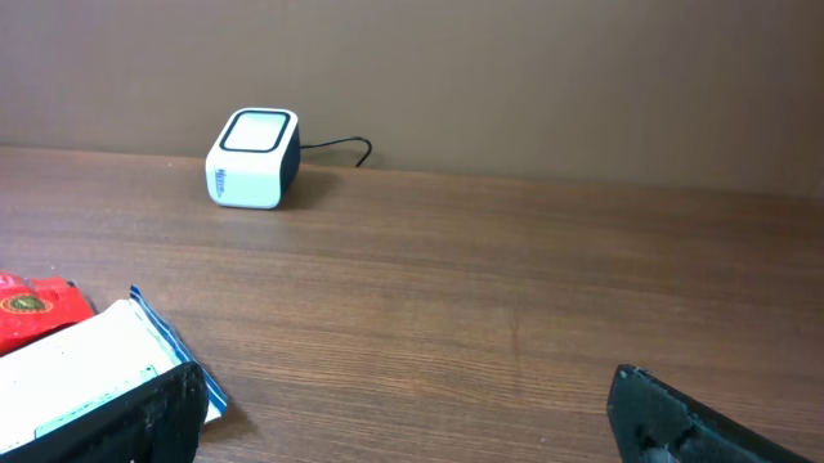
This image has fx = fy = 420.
* **the red packet forward distance from tips along the gripper's pointing direction:** 18.3 centimeters
* **TCP lateral offset to the red packet:** 27.2 centimeters to the left
